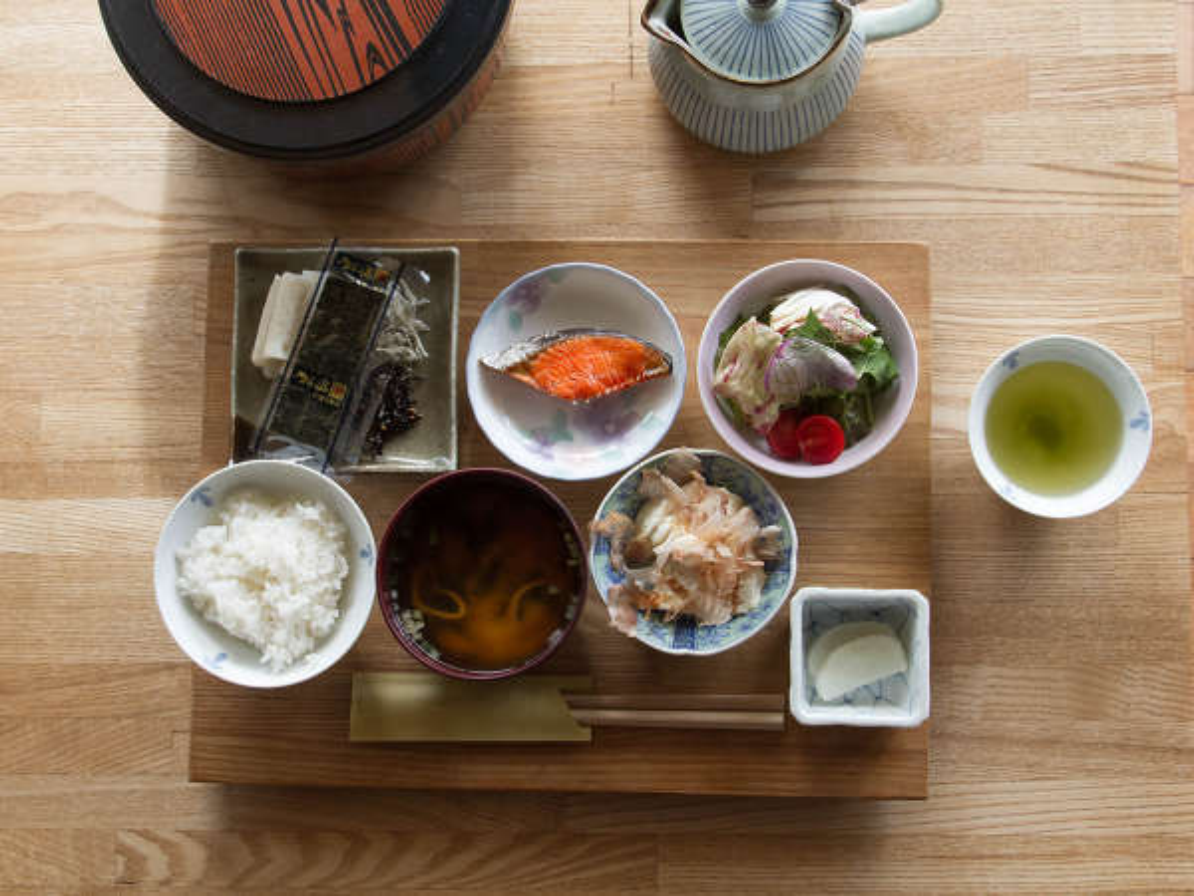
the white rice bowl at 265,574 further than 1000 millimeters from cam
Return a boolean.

False

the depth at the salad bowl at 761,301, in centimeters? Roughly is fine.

84 centimeters

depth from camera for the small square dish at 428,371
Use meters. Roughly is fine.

0.85 meters

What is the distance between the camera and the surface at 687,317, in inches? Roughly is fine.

34 inches

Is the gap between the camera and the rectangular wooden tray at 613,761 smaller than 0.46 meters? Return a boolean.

False

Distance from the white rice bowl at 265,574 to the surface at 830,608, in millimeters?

306 millimeters

